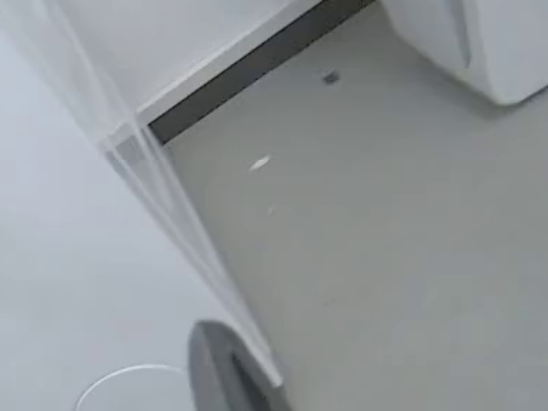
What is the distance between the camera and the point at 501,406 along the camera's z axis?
1.910 ft

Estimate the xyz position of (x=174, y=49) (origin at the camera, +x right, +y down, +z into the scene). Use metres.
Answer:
(-0.131, -0.209, 0.978)

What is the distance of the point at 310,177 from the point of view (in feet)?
2.83

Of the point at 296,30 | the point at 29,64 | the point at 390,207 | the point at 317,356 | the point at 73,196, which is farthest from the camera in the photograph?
the point at 296,30

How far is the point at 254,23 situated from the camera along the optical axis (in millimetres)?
1002

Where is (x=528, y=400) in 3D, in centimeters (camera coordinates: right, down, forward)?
(17.9, 14.4, 57.7)

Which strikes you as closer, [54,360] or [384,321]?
[54,360]

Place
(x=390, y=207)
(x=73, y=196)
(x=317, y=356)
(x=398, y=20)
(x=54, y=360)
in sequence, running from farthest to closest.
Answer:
1. (x=398, y=20)
2. (x=390, y=207)
3. (x=317, y=356)
4. (x=54, y=360)
5. (x=73, y=196)

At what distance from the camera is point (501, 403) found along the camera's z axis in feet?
1.92

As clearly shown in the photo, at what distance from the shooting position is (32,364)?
0.53 meters

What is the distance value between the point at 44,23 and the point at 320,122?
1.318ft

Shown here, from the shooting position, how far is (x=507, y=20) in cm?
71.9

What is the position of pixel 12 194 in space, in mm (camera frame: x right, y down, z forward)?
(-168, -11, 448)

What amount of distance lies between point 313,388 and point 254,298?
0.447ft

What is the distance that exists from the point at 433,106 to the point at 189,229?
314 mm

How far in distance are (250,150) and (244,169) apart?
3.1 centimetres

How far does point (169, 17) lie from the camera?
953 millimetres

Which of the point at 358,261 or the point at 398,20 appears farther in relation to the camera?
the point at 398,20

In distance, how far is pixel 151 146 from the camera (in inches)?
33.73

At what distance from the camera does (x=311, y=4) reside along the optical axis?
3.335 ft

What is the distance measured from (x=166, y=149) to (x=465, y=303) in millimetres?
511

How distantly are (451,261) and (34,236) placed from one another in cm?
38.5

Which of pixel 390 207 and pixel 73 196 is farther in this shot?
pixel 390 207
